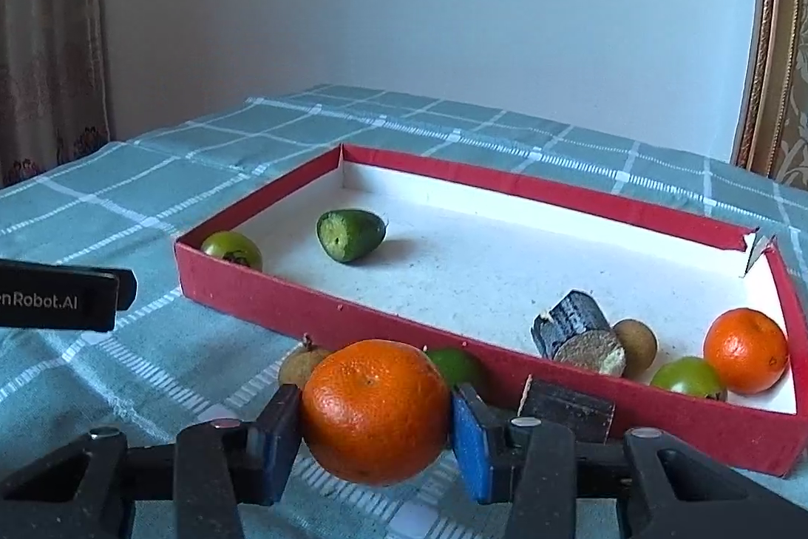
What gripper opening do I need for the green fruit @ (350, 234)? Give it in centimetres. Leave out the unit.

3.9

open gripper how much for the orange @ (374, 400)? Give it in centimetres. Leave out the unit.

3.3

distance from the red box @ (748, 437) to the orange @ (374, 400)? Give it in centimetres. Leave out the unit.

16.4

